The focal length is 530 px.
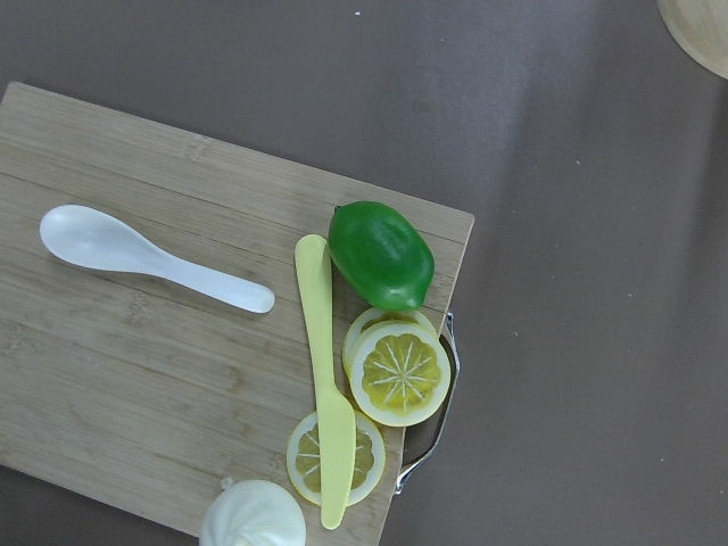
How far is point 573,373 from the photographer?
1.090ft

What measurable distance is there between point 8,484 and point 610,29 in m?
0.500

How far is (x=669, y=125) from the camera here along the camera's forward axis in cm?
34.8

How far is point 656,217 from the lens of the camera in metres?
0.341

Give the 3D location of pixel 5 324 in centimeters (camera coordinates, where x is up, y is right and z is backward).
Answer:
(-3.5, -23.6, -34.3)

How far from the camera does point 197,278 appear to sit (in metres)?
0.323

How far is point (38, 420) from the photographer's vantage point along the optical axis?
334mm

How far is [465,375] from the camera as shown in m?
0.335

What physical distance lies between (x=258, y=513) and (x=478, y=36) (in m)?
0.333

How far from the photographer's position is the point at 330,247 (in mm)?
304

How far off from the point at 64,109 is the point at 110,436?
0.725 feet

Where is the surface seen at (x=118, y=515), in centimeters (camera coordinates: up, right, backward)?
(-15.4, -15.6, -33.1)

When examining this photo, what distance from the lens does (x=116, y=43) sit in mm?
374

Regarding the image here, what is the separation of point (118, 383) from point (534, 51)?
0.352 metres

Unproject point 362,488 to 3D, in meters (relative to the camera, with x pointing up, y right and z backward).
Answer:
(-0.128, -0.002, -0.311)

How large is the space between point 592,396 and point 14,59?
459mm

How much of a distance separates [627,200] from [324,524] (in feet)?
0.913

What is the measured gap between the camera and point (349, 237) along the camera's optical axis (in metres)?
0.294
